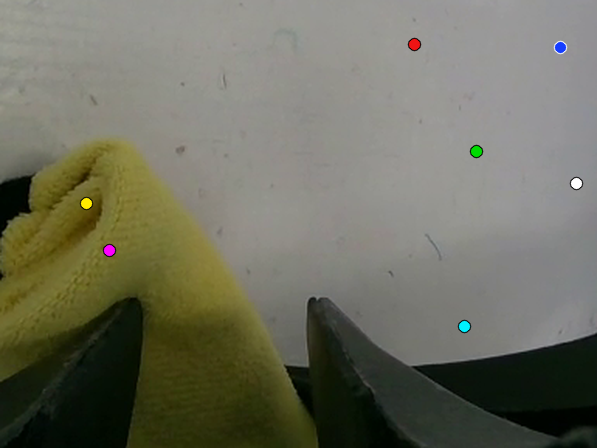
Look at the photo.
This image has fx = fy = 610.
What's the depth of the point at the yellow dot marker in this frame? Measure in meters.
That's 0.130 m.

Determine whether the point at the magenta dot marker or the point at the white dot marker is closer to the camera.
the point at the magenta dot marker

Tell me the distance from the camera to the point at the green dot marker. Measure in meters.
Estimated at 0.356 m.

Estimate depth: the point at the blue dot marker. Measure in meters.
Roughly 0.463 m from the viewpoint.

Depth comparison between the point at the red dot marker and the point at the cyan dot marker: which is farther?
The point at the cyan dot marker is deeper.

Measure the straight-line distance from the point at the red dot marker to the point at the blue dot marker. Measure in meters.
That's roughly 0.228 m.

